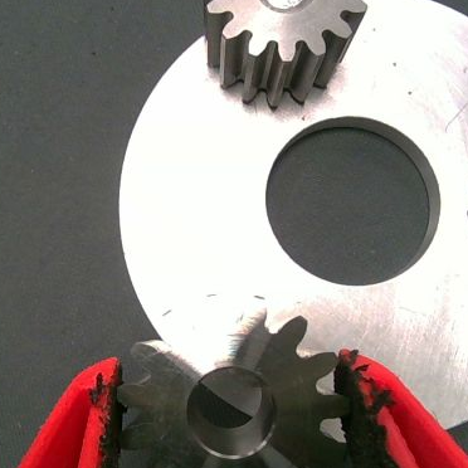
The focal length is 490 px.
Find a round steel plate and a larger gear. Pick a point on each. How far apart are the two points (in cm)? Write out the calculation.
Round steel plate: pixel (427, 78), depth ~ 14.8 cm
Larger gear: pixel (284, 15), depth ~ 12.3 cm
Difference across the image ~ 4.9 cm
Depth difference = 14.8 - 12.3 = 2.5 cm
Total distance = sqrt(difference across the image**2 + depth difference**2) = sqrt(4.9**2 + 2.5**2) = 5.5 cm
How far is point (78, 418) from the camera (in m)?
0.079
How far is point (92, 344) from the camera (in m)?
0.144
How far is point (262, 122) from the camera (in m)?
0.148
